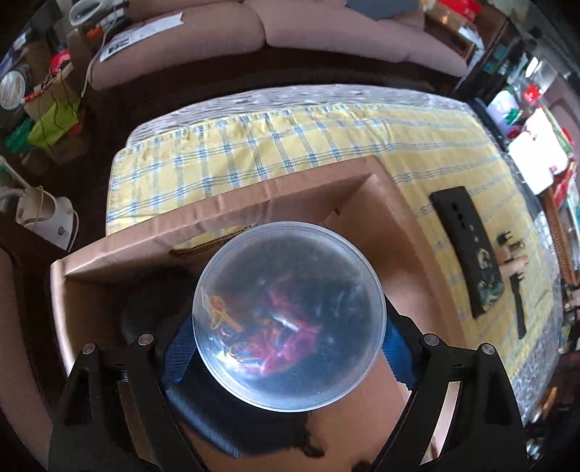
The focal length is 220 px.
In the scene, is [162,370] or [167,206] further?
[167,206]

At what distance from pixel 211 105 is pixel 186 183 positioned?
0.462 feet

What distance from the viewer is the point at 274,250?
0.098 metres

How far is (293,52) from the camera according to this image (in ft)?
1.815

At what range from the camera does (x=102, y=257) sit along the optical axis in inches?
4.42

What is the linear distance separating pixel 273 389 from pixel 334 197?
139 millimetres

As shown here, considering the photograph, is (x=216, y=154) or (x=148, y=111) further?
(x=148, y=111)

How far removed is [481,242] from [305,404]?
0.299 metres

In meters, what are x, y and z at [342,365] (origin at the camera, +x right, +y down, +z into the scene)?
(0.023, 0.056, 0.083)

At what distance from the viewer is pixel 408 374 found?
0.064m

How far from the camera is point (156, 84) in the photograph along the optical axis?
20.11 inches

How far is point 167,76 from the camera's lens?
499 mm

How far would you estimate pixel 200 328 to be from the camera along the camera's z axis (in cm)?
8.8

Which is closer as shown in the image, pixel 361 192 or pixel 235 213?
pixel 235 213

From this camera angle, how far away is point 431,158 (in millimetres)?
277

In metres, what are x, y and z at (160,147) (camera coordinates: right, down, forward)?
(-0.164, -0.112, 0.238)

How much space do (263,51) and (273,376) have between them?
78.4 cm

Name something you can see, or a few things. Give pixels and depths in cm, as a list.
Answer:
- cardboard box [409,232]: 13.8 cm
- round container [288,316]: 9.0 cm
